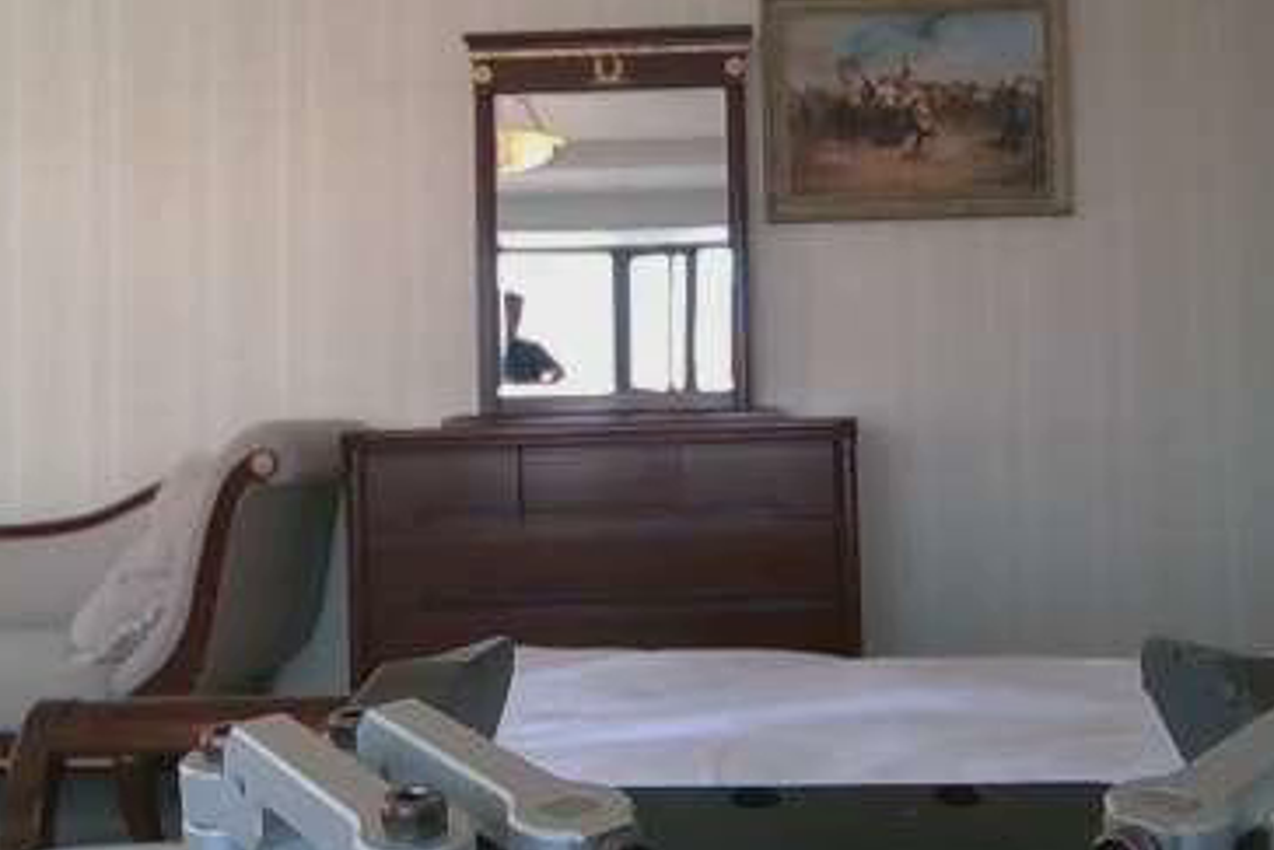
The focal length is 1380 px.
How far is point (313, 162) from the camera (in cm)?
355.9
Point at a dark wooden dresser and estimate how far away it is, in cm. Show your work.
Location: (666, 526)
Edge pixels: (352, 553), (856, 525)
Apparent size = √((856 - 352)² + (553 - 525)²) = 505 px
Physical size ≈ 111.9 cm
Depth = focal length × physical size / apparent size = 1380 × 111.9 / 505 = 305.8 cm
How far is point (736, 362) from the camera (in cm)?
349.7
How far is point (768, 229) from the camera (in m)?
3.57
